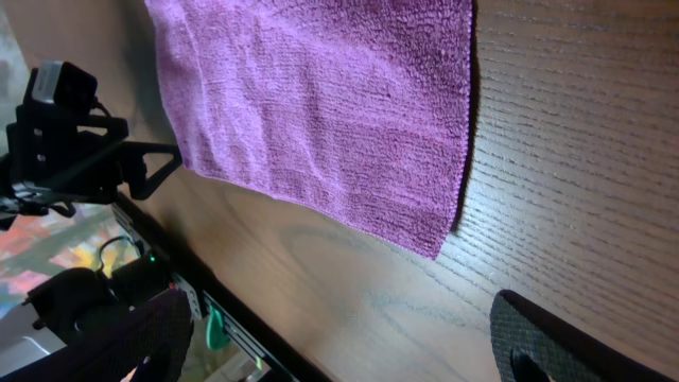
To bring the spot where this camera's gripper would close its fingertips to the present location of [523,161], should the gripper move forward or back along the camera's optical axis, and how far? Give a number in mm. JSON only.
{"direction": "forward", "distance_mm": 56}

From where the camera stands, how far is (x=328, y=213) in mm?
244

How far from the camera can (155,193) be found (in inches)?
19.24

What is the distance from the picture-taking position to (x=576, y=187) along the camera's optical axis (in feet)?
0.46

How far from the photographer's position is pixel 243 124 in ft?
0.90

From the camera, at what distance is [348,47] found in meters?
0.18

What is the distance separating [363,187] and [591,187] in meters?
0.11

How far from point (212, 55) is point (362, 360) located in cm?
28.2

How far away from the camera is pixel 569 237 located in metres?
0.15

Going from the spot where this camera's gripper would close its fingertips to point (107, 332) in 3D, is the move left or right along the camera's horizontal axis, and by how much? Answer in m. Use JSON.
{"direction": "left", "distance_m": 0.044}

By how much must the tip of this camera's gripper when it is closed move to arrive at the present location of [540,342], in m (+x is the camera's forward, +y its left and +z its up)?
(-0.023, -0.043, 0.003)

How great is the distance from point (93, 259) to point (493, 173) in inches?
61.37

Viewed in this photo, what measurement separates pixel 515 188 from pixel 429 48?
7.4 cm

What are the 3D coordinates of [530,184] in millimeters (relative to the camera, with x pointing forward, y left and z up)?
(152, -87, 2)

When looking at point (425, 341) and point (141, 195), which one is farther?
point (141, 195)

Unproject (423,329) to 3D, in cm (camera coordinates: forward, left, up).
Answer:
(23.4, -6.0, -9.5)

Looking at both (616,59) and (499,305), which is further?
(616,59)

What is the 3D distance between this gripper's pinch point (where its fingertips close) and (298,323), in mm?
277

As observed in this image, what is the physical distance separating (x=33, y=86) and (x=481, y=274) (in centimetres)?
39.7

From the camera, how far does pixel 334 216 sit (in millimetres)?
240

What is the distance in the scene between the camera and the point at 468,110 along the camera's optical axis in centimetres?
15.3

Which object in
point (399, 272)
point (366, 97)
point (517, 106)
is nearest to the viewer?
point (517, 106)

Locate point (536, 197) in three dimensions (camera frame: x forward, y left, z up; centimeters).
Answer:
(15.3, -8.9, -0.4)

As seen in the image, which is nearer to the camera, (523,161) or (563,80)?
(563,80)

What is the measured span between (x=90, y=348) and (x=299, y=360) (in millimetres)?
363

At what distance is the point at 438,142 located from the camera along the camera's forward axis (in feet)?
0.55

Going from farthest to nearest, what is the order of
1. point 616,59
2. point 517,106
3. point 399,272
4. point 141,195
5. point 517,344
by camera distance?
point 141,195, point 399,272, point 517,106, point 616,59, point 517,344
